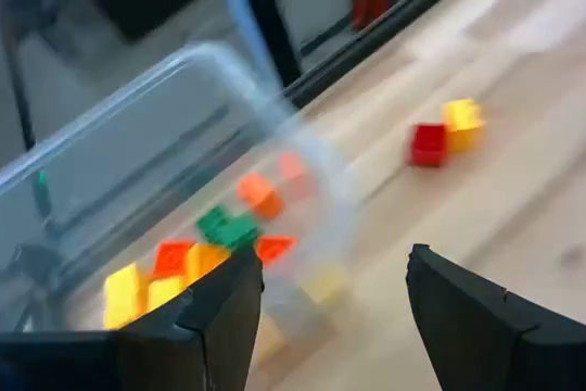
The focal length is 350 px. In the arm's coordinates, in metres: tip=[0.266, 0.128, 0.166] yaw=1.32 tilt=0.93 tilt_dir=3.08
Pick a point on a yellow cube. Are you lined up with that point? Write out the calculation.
Yellow cube: pixel (463, 121)
Going straight down, the gripper lands at: (377, 350)
Gap right in the picture ≈ 0.092 m
Gap up in the picture ≈ 0.168 m
Picture right, in the arm's axes = (cos(yaw), sin(yaw)) = (cos(1.32), sin(1.32)) = (0.248, 0.969)
Picture up, in the arm's axes = (-sin(yaw), cos(yaw)) = (-0.969, 0.248)
Move = gap right × picture right + gap up × picture up = 0.092 × (0.248, 0.969) + 0.168 × (-0.969, 0.248) = (-0.140, 0.131) m
New position = tip + move = (0.266, 0.128) + (-0.140, 0.131) = (0.126, 0.259) m
Distance to move = √((-0.140)² + 0.131²) = 0.192 m
Lined up (within 0.02 m)? 0.192 ≥ 0.02, so no
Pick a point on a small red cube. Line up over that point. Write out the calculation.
Small red cube: pixel (429, 144)
Going straight down, the gripper lands at: (377, 350)
Gap right in the picture ≈ 0.062 m
Gap up in the picture ≈ 0.156 m
Picture right, in the arm's axes = (cos(yaw), sin(yaw)) = (cos(1.32), sin(1.32)) = (0.248, 0.969)
Picture up, in the arm's axes = (-sin(yaw), cos(yaw)) = (-0.969, 0.248)
Move = gap right × picture right + gap up × picture up = 0.062 × (0.248, 0.969) + 0.156 × (-0.969, 0.248) = (-0.136, 0.099) m
New position = tip + move = (0.266, 0.128) + (-0.136, 0.099) = (0.130, 0.227) m
Distance to move = √((-0.136)² + 0.099²) = 0.168 m
Lined up before moving (within 0.02 m)? 0.168 ≥ 0.02, so no
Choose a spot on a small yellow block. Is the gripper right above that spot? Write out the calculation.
Small yellow block: pixel (125, 282)
Going straight down, the gripper lands at: (377, 350)
Gap right in the picture ≈ -0.208 m
Gap up in the picture ≈ 0.057 m
Picture right, in the arm's axes = (cos(yaw), sin(yaw)) = (cos(1.32), sin(1.32)) = (0.248, 0.969)
Picture up, in the arm's axes = (-sin(yaw), cos(yaw)) = (-0.969, 0.248)
Move = gap right × picture right + gap up × picture up = -0.208 × (0.248, 0.969) + 0.057 × (-0.969, 0.248) = (-0.107, -0.187) m
New position = tip + move = (0.266, 0.128) + (-0.107, -0.187) = (0.159, -0.059) m
Distance to move = √((-0.107)² + (-0.187)²) = 0.215 m
Lined up (within 0.02 m)? 0.215 ≥ 0.02, so no
